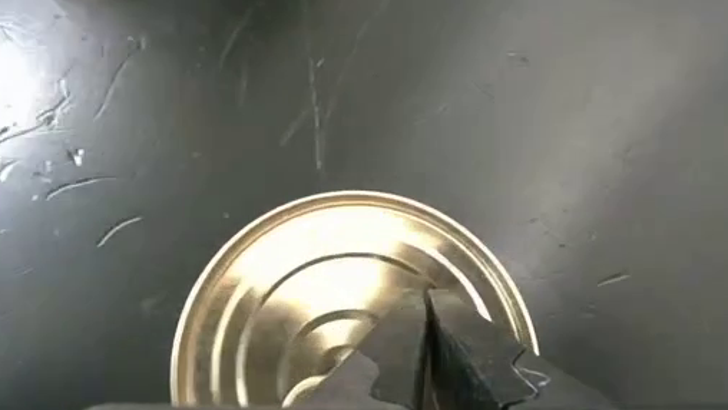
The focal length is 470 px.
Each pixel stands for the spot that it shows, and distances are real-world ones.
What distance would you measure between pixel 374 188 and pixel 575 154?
0.067m

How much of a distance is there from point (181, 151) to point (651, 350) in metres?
0.171

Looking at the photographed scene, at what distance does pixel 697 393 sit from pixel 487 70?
0.400 feet

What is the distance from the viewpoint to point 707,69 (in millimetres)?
149

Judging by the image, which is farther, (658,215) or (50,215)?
(50,215)

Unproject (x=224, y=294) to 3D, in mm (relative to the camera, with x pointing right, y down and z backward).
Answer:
(-44, 28, -146)

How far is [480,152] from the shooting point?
0.508 ft

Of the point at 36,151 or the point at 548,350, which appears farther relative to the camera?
the point at 36,151

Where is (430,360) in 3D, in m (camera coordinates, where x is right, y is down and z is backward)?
(0.013, 0.031, -0.090)

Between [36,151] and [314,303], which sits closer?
[314,303]

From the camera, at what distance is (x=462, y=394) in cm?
7.3

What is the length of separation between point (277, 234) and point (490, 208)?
7.0cm

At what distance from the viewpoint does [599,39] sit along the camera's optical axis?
6.12 inches

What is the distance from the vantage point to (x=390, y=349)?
2.86 inches

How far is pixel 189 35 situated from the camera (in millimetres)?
177

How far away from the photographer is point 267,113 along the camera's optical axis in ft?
0.551

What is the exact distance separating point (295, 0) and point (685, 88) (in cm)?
13.7

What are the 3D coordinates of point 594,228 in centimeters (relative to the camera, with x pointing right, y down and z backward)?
(7.4, 0.8, -14.6)

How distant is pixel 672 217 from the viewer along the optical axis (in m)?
0.143

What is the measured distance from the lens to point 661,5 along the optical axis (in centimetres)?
15.4

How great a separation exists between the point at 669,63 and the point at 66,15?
220 mm
